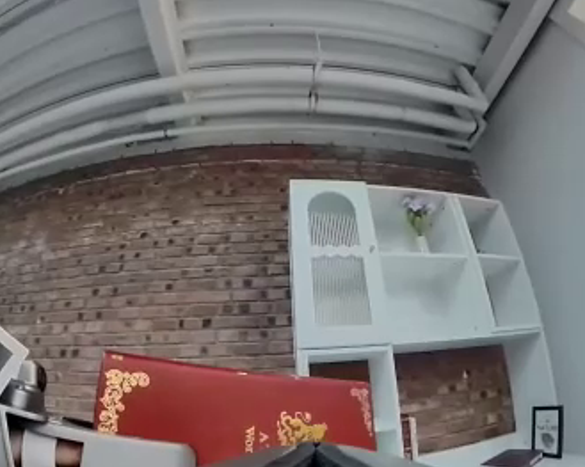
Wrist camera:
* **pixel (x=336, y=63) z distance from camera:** 160 cm
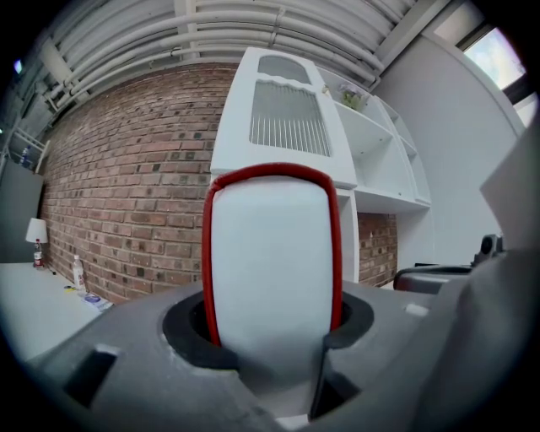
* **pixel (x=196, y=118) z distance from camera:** 53 cm
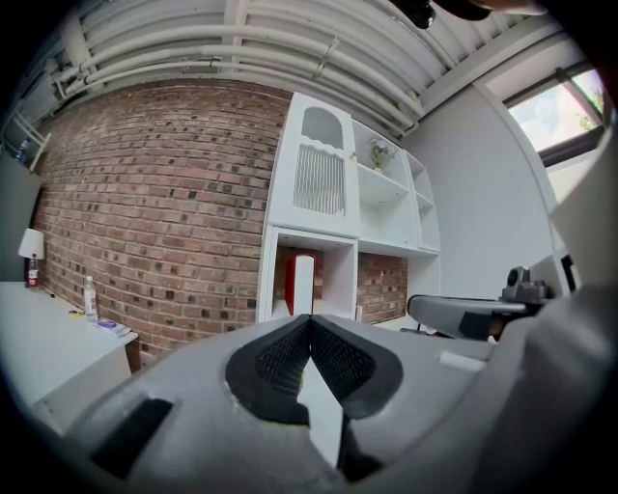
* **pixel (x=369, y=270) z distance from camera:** 87 cm
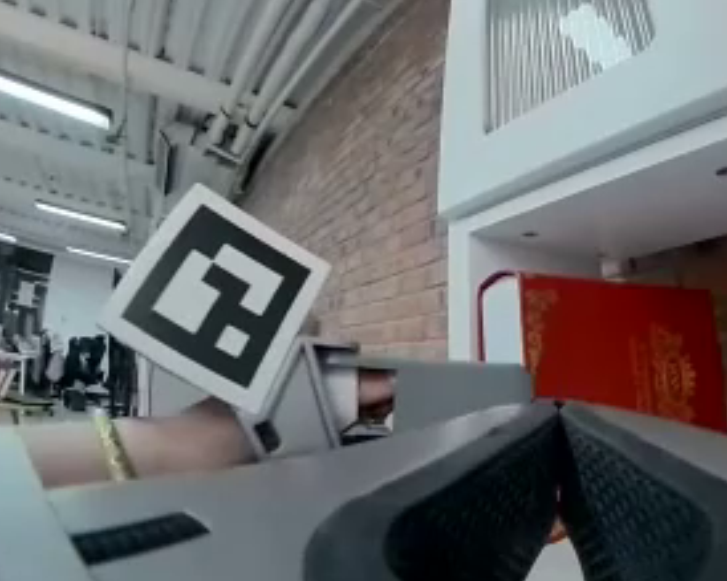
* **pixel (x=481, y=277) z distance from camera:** 35 cm
